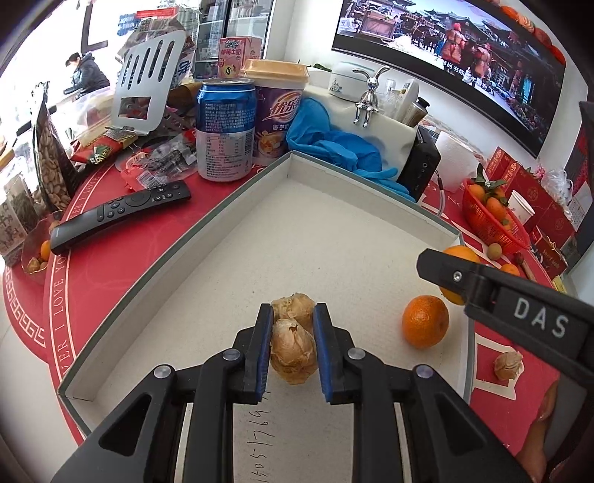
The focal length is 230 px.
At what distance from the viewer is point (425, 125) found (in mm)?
1123

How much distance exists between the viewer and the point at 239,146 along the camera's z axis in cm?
20.7

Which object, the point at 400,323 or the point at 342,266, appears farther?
the point at 342,266

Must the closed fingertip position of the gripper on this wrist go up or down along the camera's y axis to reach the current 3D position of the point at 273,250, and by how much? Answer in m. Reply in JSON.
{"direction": "up", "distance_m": 0.038}

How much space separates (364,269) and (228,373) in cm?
14.5

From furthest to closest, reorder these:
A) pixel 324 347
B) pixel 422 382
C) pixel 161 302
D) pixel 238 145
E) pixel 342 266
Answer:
pixel 238 145 > pixel 342 266 > pixel 161 302 > pixel 324 347 > pixel 422 382

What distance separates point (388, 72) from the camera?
1.213 m

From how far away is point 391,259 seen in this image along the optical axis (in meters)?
0.198

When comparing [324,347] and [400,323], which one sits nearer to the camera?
[324,347]

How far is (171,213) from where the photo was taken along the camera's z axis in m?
0.195

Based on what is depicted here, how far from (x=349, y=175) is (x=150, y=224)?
20.2 cm

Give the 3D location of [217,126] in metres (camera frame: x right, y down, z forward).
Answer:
(-0.070, -0.120, 0.183)

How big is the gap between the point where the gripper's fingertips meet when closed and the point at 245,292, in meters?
0.039

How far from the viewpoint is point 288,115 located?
0.755ft

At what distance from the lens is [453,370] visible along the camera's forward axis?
0.117m

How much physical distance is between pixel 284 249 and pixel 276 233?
19mm

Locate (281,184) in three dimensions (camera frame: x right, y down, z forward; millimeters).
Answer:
(-10, -76, 242)

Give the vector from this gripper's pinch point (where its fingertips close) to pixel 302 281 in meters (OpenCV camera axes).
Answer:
(0.008, -0.015, 0.036)

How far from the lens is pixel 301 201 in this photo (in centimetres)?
22.8

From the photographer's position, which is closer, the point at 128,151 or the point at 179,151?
the point at 179,151

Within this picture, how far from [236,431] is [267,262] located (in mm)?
120

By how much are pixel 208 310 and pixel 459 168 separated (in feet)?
1.491

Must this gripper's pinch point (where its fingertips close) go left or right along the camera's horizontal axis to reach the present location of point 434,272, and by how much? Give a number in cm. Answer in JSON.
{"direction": "right", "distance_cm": 8.2}

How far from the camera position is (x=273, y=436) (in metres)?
0.095

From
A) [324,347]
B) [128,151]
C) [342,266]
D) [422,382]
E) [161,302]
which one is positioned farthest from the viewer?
[128,151]

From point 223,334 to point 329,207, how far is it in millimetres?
163

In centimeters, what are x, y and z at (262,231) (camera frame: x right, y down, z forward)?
(-2.5, -1.9, 19.2)
